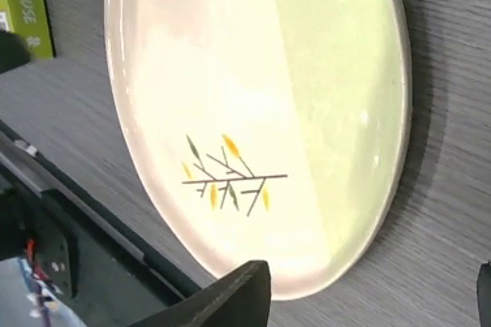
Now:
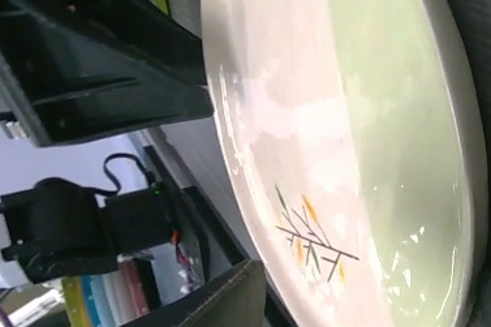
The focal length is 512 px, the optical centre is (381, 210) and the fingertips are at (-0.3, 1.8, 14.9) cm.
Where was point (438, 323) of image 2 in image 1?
[370, 208]
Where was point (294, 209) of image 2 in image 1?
[210, 153]
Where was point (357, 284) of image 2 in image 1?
[283, 202]
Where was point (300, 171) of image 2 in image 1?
[220, 109]
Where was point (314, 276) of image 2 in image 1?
[230, 216]
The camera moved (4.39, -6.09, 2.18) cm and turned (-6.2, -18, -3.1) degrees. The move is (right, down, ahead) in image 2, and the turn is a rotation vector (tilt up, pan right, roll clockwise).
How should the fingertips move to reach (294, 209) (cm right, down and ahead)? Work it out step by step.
In image 1: (210, 153)
Lens distortion: small
Without the rotation = (210, 153) rotated by (6.2, 18, 3.1) degrees = (380, 95)
Parallax in y = 95 - 209 = -114 px
Pixels from centre = 95 - 210 = -115 px
Depth = (focal length * move down - pixels from centre * move ahead) / parallax = (512 * (-6.09) - (-115) * 2.18) / (-114) = (-3118.08 - (-250.7)) / (-114) = -2867.38 / (-114) = 25.2 cm
Right of the camera = (x - centre x) * depth / focal length = (294 - 381) * 25.2 / 512 = -4.3 cm
Down from the camera = (y - centre y) * depth / focal length = (209 - 210) * 25.2 / 512 = 0.0 cm
Offset = (right, down, depth) - fingertips = (-4.3, 0.0, 25.2) - (-0.3, 1.8, 14.9) = (-4.0, -1.8, 10.3) cm
Would the fingertips close on that exact spot? no
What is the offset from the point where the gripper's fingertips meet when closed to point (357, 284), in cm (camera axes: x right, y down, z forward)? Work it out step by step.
In image 1: (283, 202)
Lens distortion: small
Without the rotation = (283, 202) rotated by (6.2, 18, 3.1) degrees = (447, 145)
Parallax in y = 145 - 284 = -139 px
Pixels from centre = 145 - 210 = -65 px
Depth = (focal length * move down - pixels from centre * move ahead) / parallax = (512 * (-6.09) - (-65) * 2.18) / (-139) = (-3118.08 - (-141.7)) / (-139) = -2976.38 / (-139) = 21.4 cm
Right of the camera = (x - centre x) * depth / focal length = (357 - 381) * 21.4 / 512 = -1.0 cm
Down from the camera = (y - centre y) * depth / focal length = (284 - 210) * 21.4 / 512 = 3.1 cm
Offset = (right, down, depth) - fingertips = (-1.0, 3.1, 21.4) - (-0.3, 1.8, 14.9) = (-0.7, 1.3, 6.5) cm
Would the fingertips close on that exact spot? no
